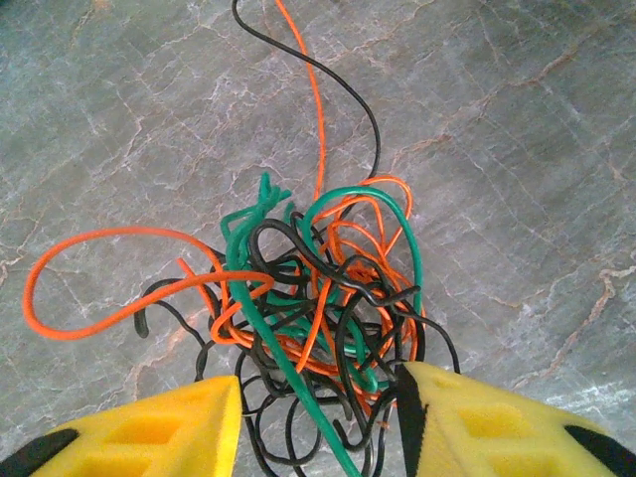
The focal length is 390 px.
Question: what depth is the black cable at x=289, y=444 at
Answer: 17.1 centimetres

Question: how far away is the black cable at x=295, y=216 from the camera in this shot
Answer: 17.7 centimetres

